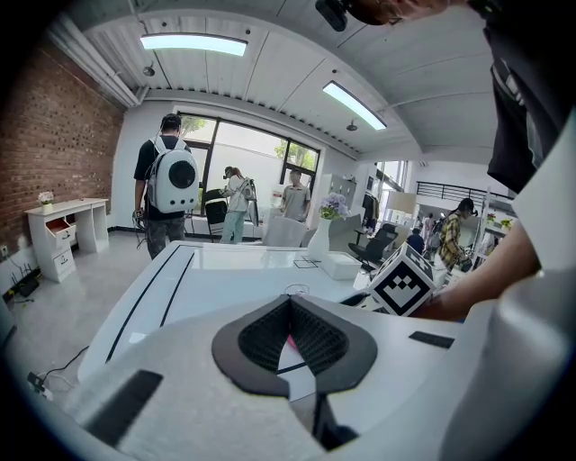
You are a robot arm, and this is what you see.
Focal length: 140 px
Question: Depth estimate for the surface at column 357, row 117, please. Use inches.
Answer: 79.3 inches

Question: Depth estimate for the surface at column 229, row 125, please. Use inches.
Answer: 96.3 inches

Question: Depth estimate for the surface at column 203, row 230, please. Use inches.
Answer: 100.9 inches

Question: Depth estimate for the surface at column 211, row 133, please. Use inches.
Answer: 92.2 inches

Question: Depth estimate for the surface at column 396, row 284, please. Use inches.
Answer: 5.3 inches

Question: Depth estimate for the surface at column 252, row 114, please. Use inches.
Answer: 91.4 inches

